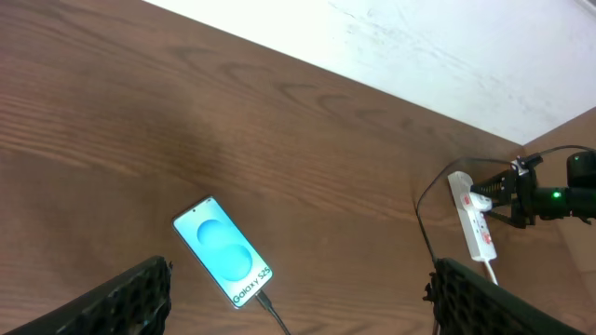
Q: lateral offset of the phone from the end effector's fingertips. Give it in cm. left 8.8
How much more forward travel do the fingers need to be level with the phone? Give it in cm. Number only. 23.7
